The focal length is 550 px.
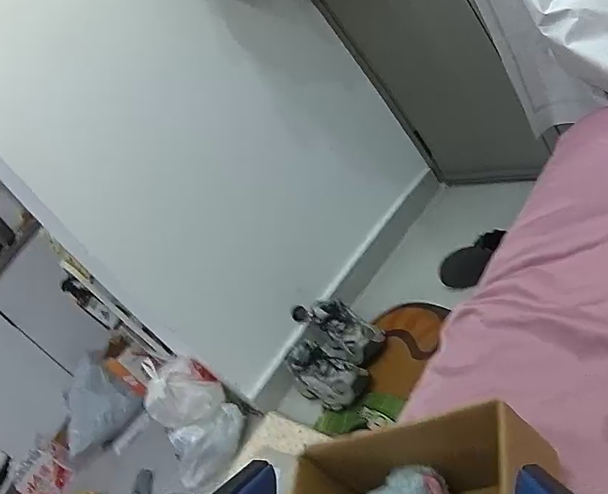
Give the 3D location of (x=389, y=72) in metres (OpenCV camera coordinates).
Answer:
(0.225, -0.500, 1.496)

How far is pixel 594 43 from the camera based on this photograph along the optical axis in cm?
54.3

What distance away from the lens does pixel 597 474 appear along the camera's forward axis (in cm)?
27.8

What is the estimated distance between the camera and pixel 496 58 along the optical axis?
1.21 m

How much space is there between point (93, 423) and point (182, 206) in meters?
1.02

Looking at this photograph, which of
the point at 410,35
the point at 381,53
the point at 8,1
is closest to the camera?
the point at 8,1

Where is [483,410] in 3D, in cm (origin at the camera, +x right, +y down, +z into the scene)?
(9.6, 8.7, 27.5)

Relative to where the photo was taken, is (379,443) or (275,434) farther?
(275,434)

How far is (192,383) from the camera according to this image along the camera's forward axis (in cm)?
131.1

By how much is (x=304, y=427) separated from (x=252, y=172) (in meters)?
0.63

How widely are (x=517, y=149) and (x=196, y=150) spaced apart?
82.0 cm

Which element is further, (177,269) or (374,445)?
(177,269)

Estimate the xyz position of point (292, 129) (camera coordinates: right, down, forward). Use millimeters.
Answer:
(-34, -310, 1426)

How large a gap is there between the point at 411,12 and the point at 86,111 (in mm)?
801

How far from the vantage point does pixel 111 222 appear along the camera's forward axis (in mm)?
1193

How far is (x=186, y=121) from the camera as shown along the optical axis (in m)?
1.27

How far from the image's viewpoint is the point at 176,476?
1420 mm

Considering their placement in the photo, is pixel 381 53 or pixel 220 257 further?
pixel 381 53

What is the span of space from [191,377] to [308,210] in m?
0.52

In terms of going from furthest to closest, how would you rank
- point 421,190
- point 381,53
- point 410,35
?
point 421,190 > point 381,53 > point 410,35

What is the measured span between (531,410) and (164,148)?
1.08 metres

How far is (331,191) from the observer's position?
1492mm

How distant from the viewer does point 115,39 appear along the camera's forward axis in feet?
3.83
